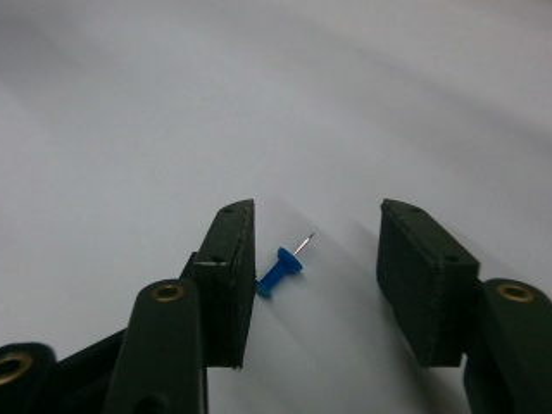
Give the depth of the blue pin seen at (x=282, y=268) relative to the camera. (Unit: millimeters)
~111 millimeters
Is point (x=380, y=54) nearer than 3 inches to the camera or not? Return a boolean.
false
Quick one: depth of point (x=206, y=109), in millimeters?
~155 millimeters
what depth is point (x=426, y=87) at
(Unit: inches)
~5.7 inches
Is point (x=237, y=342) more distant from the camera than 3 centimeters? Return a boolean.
true
